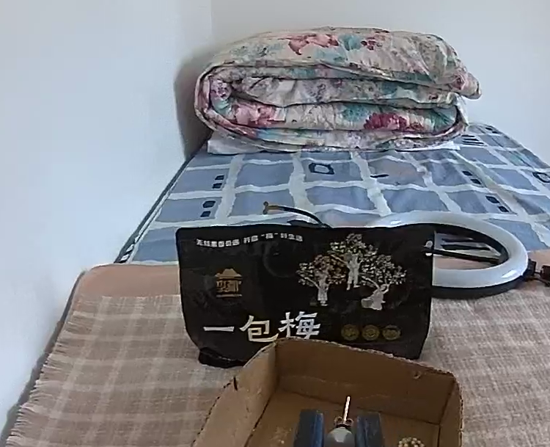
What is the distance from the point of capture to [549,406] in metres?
0.348

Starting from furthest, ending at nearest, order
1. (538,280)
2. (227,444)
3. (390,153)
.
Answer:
(390,153) > (538,280) > (227,444)

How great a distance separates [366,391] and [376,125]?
91.5cm

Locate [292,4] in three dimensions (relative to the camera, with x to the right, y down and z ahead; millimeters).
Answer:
(39, -777, 1469)

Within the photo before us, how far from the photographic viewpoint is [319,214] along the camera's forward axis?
2.563 ft

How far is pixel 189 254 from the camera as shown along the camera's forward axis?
0.412 meters

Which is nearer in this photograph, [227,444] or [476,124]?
[227,444]

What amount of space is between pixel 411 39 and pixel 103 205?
0.858 m

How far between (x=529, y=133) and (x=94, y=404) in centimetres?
178.2

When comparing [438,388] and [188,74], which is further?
[188,74]

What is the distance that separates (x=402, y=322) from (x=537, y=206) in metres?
0.609

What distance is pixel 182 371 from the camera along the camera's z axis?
17.23 inches

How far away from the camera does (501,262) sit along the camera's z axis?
0.590 meters

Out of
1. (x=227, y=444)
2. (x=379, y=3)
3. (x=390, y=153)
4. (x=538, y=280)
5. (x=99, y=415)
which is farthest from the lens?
(x=379, y=3)

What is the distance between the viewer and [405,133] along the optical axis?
117.7 centimetres

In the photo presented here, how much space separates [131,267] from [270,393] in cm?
31.4

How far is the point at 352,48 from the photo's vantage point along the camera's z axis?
1076 millimetres

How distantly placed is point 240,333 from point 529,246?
1.730 ft

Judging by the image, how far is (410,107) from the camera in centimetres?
116.1

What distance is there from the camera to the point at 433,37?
110.0 centimetres

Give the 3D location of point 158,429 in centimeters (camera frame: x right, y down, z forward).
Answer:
(-11.0, 17.8, 36.8)

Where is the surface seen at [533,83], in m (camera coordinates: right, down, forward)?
(0.974, -0.598, 1.514)

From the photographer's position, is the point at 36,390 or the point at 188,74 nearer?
the point at 36,390
